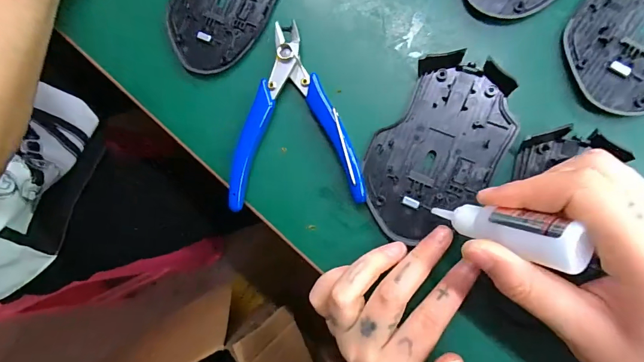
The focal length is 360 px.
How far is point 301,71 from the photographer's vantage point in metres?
0.24

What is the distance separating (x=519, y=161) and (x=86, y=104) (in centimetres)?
56.9

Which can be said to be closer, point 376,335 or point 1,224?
point 376,335

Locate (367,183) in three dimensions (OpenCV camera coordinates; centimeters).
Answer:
(3.0, 0.1, 23.5)

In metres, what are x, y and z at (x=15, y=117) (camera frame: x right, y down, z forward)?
(-0.229, -0.047, 0.271)

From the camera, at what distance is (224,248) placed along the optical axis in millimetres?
1015

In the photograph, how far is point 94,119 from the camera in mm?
541

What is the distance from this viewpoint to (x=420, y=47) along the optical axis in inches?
9.26

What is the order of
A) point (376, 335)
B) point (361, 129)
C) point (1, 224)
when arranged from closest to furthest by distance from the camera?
point (376, 335)
point (361, 129)
point (1, 224)

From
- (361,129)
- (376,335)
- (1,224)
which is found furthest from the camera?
(1,224)

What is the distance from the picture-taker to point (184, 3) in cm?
26.2

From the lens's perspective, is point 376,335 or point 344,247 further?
point 344,247

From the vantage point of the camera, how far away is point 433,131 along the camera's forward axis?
228 mm

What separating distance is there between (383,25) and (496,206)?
0.14 m

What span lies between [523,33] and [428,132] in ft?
0.27

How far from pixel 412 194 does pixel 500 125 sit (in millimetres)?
67

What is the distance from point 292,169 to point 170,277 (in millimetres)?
972

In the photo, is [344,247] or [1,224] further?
[1,224]

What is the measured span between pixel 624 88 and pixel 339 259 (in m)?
0.20

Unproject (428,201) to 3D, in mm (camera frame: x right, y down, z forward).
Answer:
(66, 13, 225)

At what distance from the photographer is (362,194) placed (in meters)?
0.23

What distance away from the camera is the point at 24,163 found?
42.3 centimetres

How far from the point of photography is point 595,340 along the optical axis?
0.15 metres
